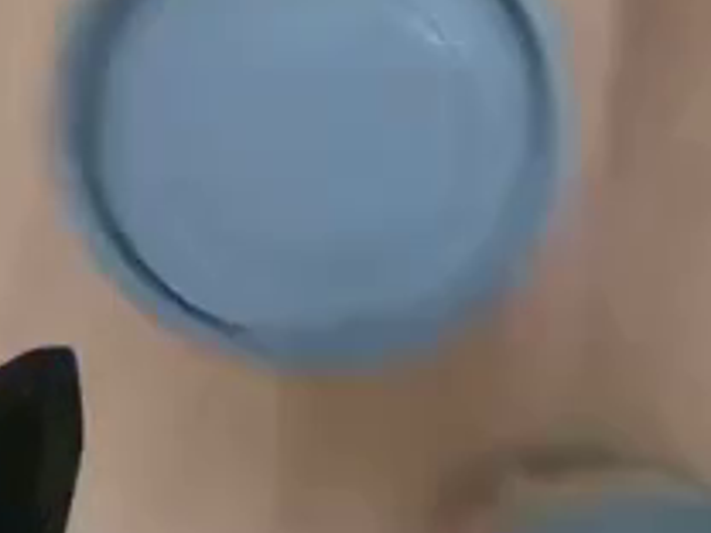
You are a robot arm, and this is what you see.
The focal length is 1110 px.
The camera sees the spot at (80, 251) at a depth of 7.5 inches.
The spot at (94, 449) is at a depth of 7.5 inches.
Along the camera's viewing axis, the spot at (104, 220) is 5.3 inches out.
